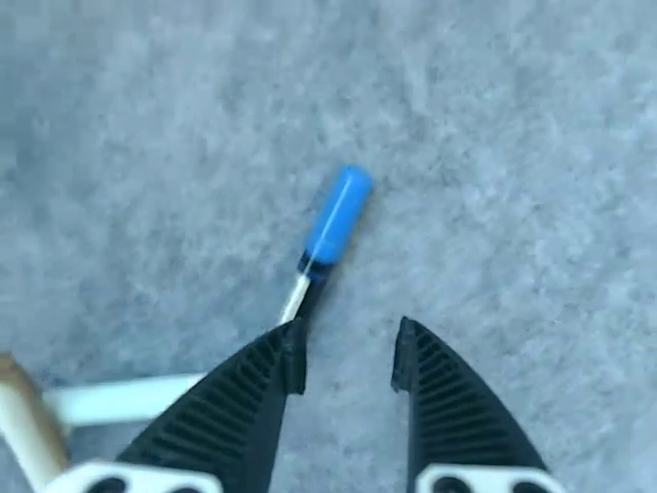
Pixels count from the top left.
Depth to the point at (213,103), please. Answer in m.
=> About 0.13 m.
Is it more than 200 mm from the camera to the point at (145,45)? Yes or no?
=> No.
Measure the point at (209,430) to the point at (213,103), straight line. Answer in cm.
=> About 8 cm.
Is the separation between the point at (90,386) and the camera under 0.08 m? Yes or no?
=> No.
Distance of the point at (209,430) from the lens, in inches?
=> About 3 in.
